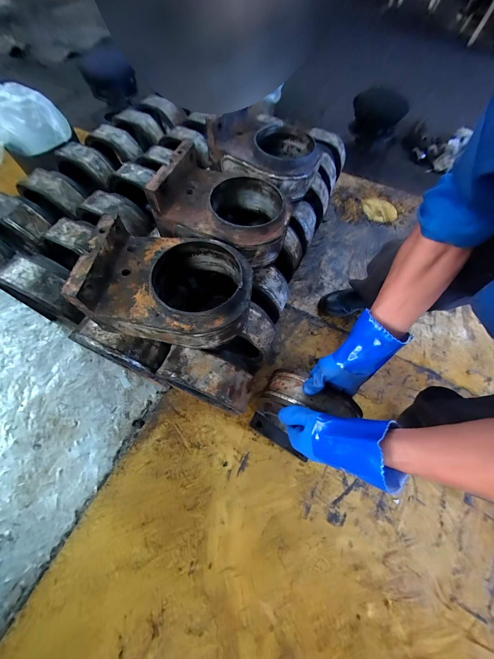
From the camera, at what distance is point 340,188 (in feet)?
4.507

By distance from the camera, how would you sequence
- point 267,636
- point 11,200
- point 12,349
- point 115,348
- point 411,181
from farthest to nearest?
point 411,181, point 12,349, point 11,200, point 267,636, point 115,348

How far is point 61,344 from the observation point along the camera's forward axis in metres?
0.840

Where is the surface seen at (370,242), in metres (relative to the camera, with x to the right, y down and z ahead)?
(0.624, -0.439, 1.173)

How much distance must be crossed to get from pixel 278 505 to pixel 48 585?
595 mm

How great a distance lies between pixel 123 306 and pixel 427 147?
2.227 meters

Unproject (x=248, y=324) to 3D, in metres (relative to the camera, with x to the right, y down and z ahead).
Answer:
(0.005, -0.012, 0.542)

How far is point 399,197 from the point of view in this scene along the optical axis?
136.0 cm

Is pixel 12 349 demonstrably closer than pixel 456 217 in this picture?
No

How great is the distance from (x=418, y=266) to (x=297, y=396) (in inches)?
12.35

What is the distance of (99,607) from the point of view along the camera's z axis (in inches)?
21.92

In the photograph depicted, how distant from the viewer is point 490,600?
0.600 meters

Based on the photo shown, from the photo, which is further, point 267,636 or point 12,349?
point 12,349

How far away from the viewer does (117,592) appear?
0.569 metres

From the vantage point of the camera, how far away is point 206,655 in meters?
0.537

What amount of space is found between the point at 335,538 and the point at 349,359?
22.41 inches

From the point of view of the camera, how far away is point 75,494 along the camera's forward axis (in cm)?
64.7

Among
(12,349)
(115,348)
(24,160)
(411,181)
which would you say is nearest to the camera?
(115,348)

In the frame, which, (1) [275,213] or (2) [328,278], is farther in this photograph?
(2) [328,278]

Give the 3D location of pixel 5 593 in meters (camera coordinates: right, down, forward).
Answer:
(-0.585, 0.639, 0.563)

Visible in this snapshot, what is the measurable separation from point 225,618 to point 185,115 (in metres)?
1.770

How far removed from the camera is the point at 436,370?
87.5 cm

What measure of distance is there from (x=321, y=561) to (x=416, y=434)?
554 mm
